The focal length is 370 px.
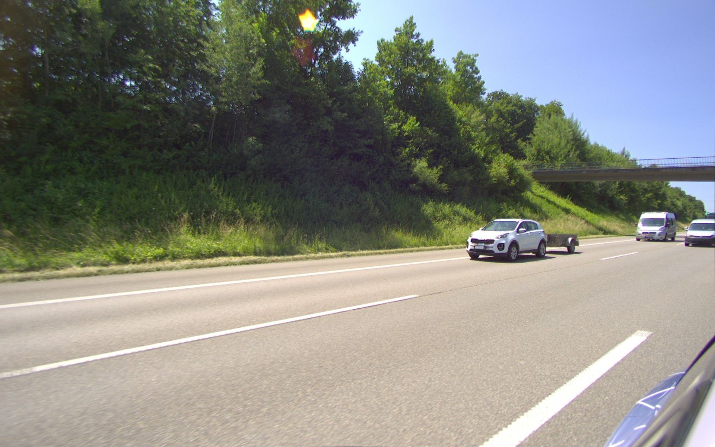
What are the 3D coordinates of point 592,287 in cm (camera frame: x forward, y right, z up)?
(850, 551, -150)

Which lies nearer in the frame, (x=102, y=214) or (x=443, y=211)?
(x=102, y=214)

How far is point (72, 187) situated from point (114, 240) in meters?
3.78

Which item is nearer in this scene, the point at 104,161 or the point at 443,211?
the point at 104,161

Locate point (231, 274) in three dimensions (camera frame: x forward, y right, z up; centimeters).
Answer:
(1035, -340, -148)

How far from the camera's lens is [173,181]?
1838cm

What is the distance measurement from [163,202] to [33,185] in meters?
4.69

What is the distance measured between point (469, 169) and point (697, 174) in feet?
92.4

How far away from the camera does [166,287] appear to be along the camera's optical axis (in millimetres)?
8328

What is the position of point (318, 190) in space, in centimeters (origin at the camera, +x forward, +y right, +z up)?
(2331, -217, 177)

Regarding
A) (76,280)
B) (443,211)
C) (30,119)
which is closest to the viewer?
(76,280)

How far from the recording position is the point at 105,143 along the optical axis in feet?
56.8

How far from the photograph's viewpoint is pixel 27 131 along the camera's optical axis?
1542 cm

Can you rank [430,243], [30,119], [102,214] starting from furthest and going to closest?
[430,243]
[30,119]
[102,214]

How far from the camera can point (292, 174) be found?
23083 mm

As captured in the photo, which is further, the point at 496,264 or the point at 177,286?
the point at 496,264

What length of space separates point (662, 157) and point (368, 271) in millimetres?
49012

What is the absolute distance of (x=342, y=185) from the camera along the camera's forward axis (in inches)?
1001

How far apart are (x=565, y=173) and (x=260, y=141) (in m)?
44.2

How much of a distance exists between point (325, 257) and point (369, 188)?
41.9 feet

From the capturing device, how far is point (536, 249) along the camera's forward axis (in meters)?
15.7

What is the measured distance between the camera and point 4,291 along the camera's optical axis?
7797mm

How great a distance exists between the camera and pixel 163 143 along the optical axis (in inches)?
755
